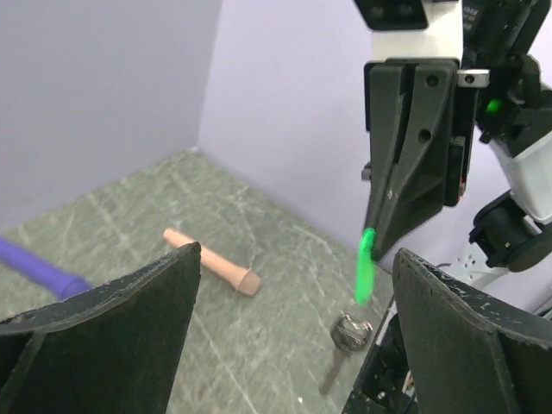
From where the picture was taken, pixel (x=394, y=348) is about 70.9 centimetres away.
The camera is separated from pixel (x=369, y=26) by 24.2 centimetres.
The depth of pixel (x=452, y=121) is 23.0 centimetres.
